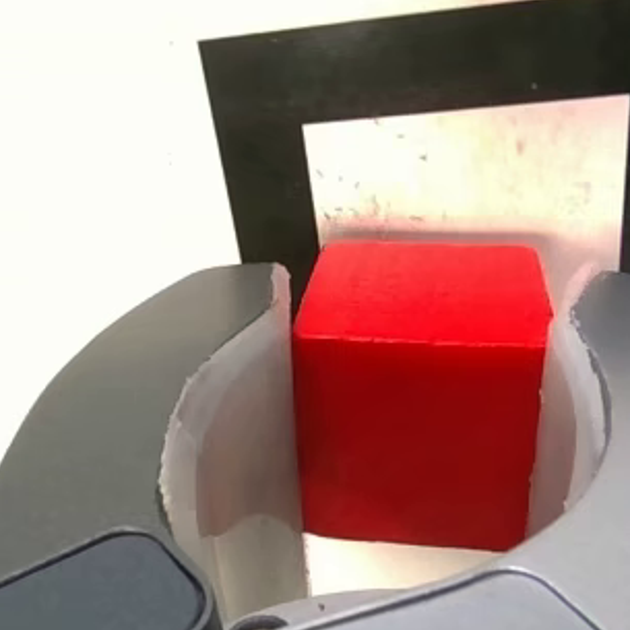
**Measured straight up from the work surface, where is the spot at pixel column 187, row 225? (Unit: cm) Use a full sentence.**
The spot at pixel column 187, row 225 is 0.0 centimeters above the work surface.

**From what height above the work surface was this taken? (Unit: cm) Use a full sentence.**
The lens's height over the work surface is 15.7 centimeters.

